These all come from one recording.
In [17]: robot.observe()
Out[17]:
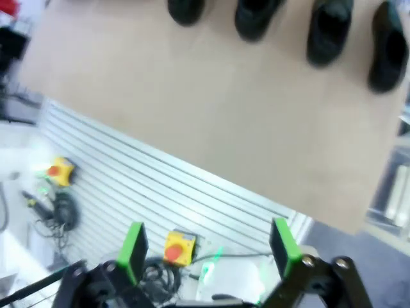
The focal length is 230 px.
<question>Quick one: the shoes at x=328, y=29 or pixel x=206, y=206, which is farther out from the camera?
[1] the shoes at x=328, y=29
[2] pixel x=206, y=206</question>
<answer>2</answer>
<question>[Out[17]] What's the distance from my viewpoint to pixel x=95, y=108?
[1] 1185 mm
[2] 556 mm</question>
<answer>2</answer>
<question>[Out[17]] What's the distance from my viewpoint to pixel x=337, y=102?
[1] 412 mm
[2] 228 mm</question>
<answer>1</answer>
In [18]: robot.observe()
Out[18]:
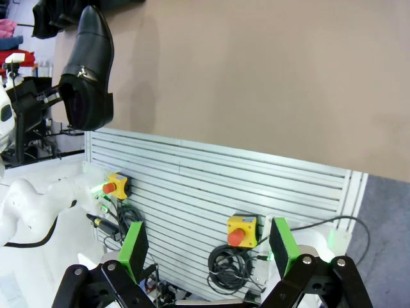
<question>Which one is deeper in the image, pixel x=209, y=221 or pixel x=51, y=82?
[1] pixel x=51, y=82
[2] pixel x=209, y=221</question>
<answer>1</answer>
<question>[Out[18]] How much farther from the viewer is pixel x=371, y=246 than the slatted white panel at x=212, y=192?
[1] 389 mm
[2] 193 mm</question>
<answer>1</answer>
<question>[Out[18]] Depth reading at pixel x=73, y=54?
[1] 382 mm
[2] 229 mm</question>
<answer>1</answer>
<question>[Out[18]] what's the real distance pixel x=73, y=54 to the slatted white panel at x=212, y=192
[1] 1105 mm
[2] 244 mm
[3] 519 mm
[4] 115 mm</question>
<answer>3</answer>
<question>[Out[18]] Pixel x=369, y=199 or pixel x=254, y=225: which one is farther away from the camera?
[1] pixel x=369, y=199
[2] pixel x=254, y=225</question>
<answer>1</answer>
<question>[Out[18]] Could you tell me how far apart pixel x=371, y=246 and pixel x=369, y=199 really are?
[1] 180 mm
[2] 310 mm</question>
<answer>2</answer>
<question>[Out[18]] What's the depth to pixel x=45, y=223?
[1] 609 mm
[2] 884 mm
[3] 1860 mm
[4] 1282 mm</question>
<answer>1</answer>
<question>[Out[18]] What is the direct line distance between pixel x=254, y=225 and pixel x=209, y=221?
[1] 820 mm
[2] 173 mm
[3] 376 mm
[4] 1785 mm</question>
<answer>2</answer>
